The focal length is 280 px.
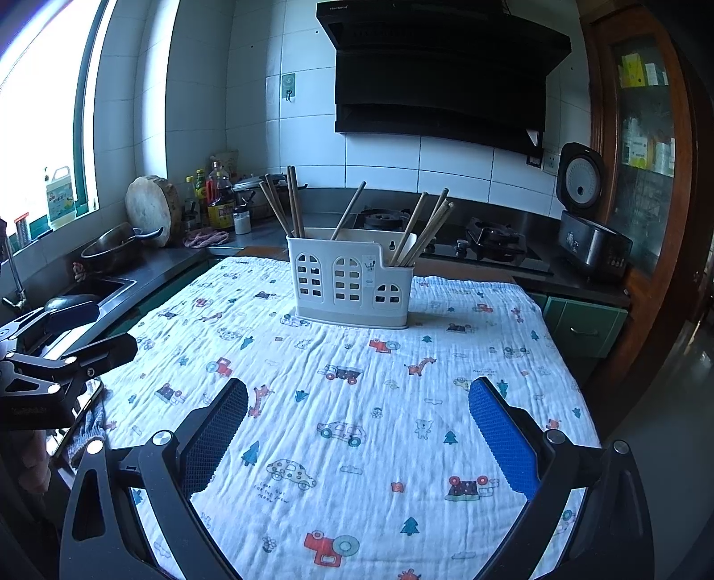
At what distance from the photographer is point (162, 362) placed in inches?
13.63

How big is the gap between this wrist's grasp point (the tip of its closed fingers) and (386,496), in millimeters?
165

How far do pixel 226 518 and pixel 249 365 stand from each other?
218mm

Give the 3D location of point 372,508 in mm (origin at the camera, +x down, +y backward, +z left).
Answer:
(185, -198, -15)

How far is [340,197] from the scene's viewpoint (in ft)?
3.914

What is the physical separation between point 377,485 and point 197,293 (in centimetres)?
53.5

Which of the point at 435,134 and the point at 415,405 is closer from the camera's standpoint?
the point at 415,405

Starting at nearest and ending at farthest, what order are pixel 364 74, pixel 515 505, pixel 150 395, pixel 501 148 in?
pixel 515 505
pixel 150 395
pixel 364 74
pixel 501 148

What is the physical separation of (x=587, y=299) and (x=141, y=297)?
4.475 feet

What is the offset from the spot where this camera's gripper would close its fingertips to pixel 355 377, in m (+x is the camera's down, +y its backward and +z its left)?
(0.059, -0.217, 0.001)

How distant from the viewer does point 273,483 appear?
21.6cm

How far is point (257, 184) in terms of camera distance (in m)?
1.041

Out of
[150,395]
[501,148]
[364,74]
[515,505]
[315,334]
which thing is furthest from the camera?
[501,148]

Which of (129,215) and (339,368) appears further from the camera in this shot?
(129,215)

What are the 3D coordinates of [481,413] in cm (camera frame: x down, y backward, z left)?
(4.1, -9.0, -4.7)

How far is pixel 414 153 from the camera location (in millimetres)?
1048

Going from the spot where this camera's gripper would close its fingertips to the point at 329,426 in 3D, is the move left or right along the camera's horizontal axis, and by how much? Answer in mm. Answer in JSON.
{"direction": "left", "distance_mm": 30}

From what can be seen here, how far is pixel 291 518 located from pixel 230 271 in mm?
592

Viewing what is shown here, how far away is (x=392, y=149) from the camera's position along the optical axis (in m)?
1.059

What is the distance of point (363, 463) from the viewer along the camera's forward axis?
0.242 metres

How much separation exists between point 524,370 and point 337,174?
3.688ft

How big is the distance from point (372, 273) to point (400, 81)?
94.5cm

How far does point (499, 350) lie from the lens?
0.395 m

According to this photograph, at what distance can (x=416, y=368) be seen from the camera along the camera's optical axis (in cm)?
35.9

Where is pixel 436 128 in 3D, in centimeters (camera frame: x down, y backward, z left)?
(-71.7, -92.3, -32.9)

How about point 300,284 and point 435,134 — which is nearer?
point 300,284

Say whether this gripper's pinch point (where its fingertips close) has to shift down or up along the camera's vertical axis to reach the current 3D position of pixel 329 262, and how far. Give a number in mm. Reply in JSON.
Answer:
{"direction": "up", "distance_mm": 98}
